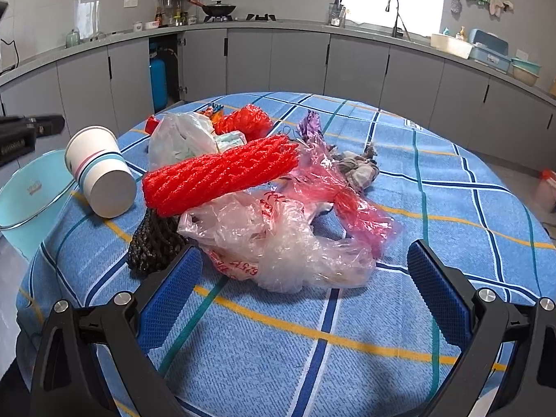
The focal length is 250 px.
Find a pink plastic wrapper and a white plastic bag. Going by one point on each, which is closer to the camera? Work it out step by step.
Pink plastic wrapper: at (315, 182), depth ~ 20.7 cm
White plastic bag: at (258, 236), depth ~ 15.1 cm
Compare the depths: 15.1 < 20.7
Closer: white plastic bag
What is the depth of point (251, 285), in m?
0.162
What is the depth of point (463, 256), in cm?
19.1
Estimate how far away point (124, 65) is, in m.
1.276
